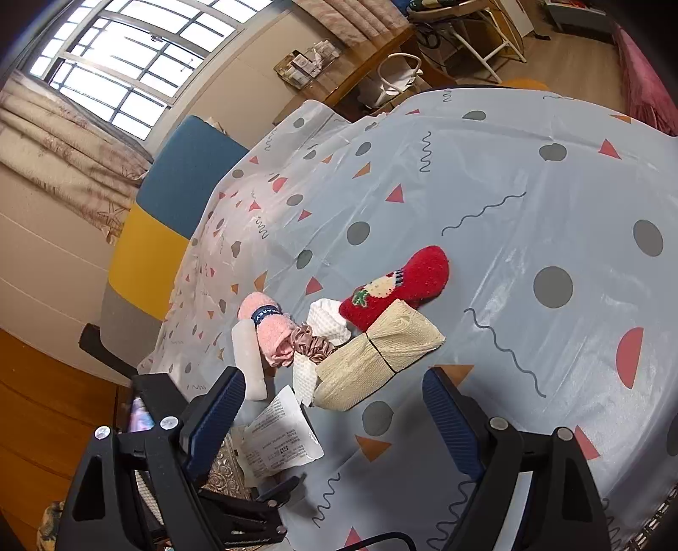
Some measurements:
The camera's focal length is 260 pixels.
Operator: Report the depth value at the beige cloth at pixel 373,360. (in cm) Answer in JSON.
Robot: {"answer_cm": 18.7}
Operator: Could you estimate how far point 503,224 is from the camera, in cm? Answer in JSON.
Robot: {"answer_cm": 17.4}
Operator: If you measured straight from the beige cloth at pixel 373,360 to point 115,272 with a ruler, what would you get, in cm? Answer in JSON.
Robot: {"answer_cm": 113.1}
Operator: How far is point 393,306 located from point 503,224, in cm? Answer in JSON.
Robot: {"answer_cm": 11.7}
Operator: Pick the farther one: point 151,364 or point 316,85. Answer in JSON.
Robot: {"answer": "point 151,364"}
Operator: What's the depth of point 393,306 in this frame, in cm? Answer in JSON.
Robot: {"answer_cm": 18.3}
